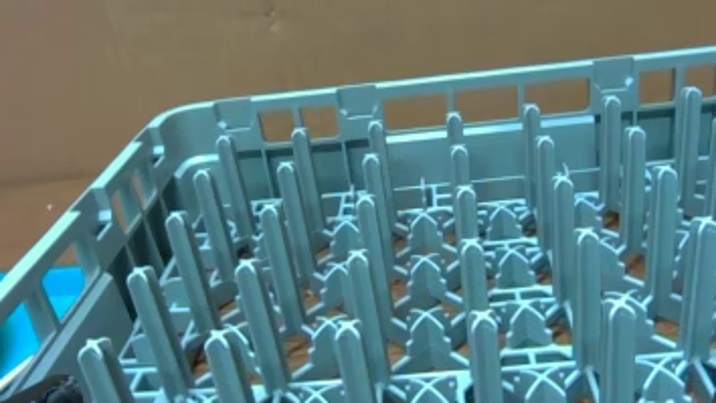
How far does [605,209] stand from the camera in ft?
1.521

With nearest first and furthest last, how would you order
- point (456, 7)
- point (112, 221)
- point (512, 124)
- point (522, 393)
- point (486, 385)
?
point (486, 385) → point (522, 393) → point (112, 221) → point (512, 124) → point (456, 7)

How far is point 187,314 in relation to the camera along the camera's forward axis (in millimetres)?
414

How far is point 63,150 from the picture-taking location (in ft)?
2.188

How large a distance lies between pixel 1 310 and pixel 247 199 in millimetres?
227

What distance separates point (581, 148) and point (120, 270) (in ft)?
1.072

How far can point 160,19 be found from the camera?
593 millimetres

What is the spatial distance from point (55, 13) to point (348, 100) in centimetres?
30.4

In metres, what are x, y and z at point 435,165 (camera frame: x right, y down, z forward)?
(0.060, -0.028, 0.496)

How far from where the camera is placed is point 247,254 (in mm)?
485

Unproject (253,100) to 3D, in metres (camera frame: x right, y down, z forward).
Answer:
(-0.077, -0.076, 0.494)

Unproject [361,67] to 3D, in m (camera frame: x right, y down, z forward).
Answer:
(0.004, -0.122, 0.596)

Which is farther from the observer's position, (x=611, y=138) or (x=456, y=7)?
(x=456, y=7)

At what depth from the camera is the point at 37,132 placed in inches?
25.98

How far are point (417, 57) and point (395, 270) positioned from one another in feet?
0.779

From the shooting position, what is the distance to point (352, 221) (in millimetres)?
462

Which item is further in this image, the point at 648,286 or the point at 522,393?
the point at 648,286

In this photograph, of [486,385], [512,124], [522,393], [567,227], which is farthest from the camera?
[512,124]

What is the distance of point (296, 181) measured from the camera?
18.30 inches

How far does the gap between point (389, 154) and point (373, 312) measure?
20.7 centimetres

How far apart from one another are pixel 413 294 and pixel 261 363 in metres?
0.105

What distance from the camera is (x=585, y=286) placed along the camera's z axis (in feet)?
1.003

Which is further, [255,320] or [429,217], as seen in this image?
[429,217]
